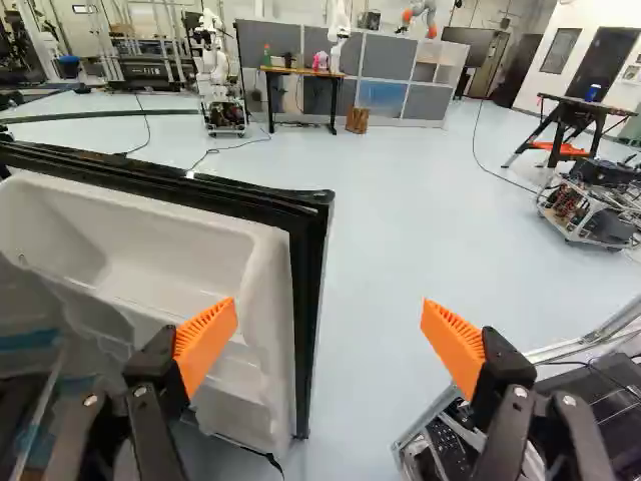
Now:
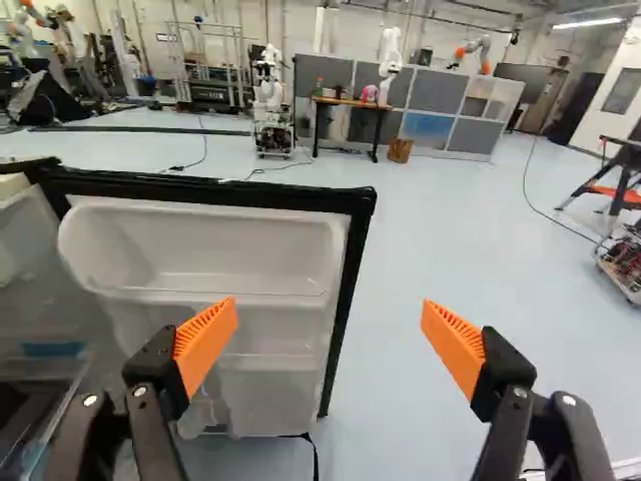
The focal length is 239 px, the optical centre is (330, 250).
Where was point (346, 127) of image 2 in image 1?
[300, 99]
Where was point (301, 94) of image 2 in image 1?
[249, 64]
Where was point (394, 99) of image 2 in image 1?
[346, 66]
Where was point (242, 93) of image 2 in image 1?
[181, 67]
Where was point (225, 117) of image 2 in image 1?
[166, 95]
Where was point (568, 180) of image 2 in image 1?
[511, 139]
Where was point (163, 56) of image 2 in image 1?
[84, 31]
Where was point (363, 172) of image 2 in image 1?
[323, 146]
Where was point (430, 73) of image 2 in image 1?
[379, 38]
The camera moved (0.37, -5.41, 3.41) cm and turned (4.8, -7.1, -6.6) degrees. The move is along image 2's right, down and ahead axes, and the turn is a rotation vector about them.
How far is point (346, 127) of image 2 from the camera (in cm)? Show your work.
Same point in image 1: (300, 99)
Lens distortion: small
With the camera's turn undone = (300, 99) rotated by (-4.8, 7.1, 6.6) degrees = (346, 125)
Disparity in y = 125 - 127 = -2 px, too small to triangulate
Depth ~ 354.2 cm
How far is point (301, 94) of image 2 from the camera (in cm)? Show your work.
Same point in image 1: (249, 64)
Lens distortion: small
With the camera's turn undone = (249, 64) rotated by (-4.8, 7.1, 6.6) degrees = (303, 93)
Disparity in x = 303 - 301 = 2 px, too small to triangulate
Depth ~ 322.3 cm
